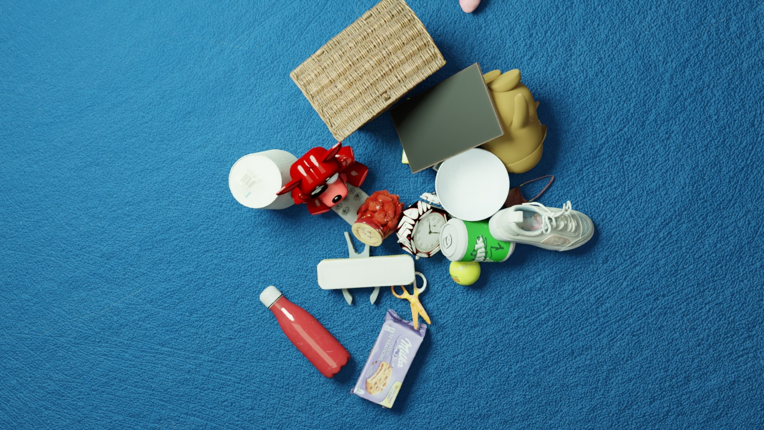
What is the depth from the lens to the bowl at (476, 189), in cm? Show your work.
Opposite edges: (435, 184), (509, 184)
Real size parallel to the image plane ≈ 15.2 cm
Size in the image = 509 - 435 = 74 px
Focal length ≈ 550 px
Distance = focal length * real size / size in the image = 550 * 15.2 / 74 = 113.0 cm
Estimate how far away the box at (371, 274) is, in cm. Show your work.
Opposite edges: (317, 274), (414, 269)
Real size parallel to the image plane ≈ 20.9 cm
Size in the image = sqrt((414 - 317)^2 + (274 - 269)^2) = 97 px
Distance = focal length * real size / size in the image = 550 * 20.9 / 97 = 118.5 cm
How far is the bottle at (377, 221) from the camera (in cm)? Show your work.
Opposite edges: (387, 190), (362, 242)
Real size parallel to the image plane ≈ 12.1 cm
Size in the image = sqrt((387 - 362)^2 + (242 - 190)^2) = 58 px
Distance = focal length * real size / size in the image = 550 * 12.1 / 58 = 114.7 cm
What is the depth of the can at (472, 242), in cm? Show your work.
Opposite edges: (439, 242), (515, 244)
Real size parallel to the image plane ≈ 15.6 cm
Size in the image = sqrt((515 - 439)^2 + (244 - 242)^2) = 76 px
Distance = focal length * real size / size in the image = 550 * 15.6 / 76 = 112.9 cm
